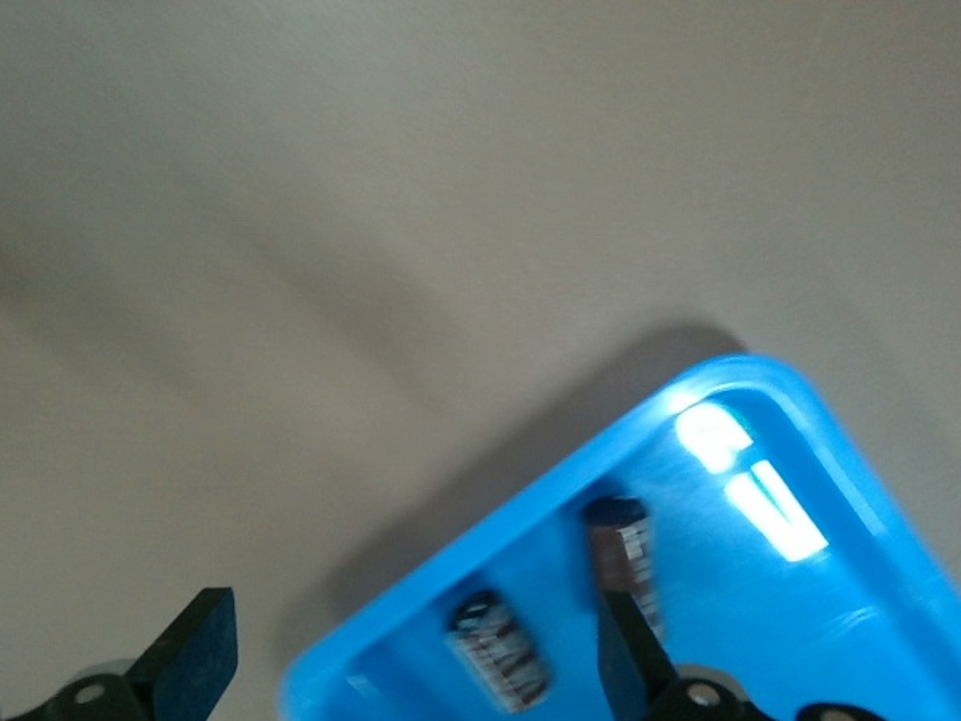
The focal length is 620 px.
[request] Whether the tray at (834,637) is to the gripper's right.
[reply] Yep.
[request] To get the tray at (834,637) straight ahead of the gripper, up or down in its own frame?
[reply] Move down.
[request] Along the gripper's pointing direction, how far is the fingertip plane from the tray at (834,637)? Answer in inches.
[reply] Around 4.7 in to go.
